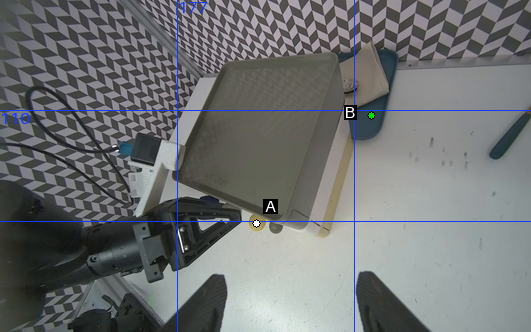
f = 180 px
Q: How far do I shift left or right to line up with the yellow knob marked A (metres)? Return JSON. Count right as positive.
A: {"right_m": -0.039}
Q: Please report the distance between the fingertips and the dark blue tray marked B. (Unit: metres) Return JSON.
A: {"estimate_m": 0.405}
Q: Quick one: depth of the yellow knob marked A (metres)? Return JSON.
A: {"estimate_m": 0.311}
